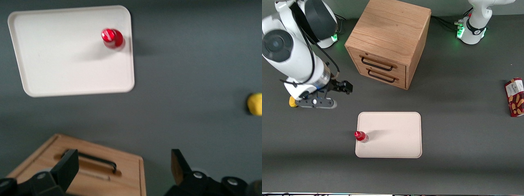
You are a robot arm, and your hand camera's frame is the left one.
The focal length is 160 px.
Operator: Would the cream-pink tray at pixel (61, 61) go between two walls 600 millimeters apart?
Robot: Yes
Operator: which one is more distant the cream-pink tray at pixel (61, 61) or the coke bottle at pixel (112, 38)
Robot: I think the cream-pink tray.
